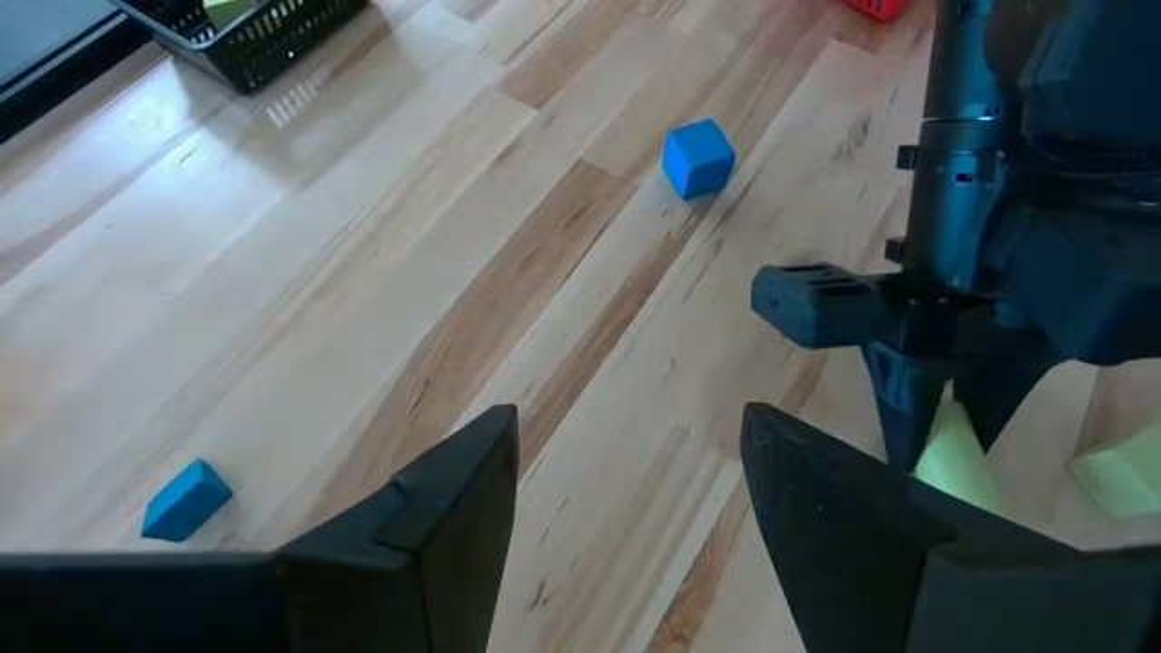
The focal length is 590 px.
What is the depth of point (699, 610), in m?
0.262
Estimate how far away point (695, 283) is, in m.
0.334
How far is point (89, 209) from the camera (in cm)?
35.6
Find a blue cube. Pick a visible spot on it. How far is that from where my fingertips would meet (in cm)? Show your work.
Where the fingertips would meet: pixel (639, 434), depth ~ 11.0 cm
Blue cube: pixel (699, 160), depth ~ 33.4 cm
Ahead = object depth - fingertip depth = 33.4 - 11.0 = 22.4 cm
Right of the fingertips ~ 5.5 cm
Down from the fingertips ~ -11.7 cm
Distance = sqrt(ahead**2 + right**2 + down**2) = sqrt(22.4**2 + 5.5**2 + (-11.7)**2) = 25.9 cm
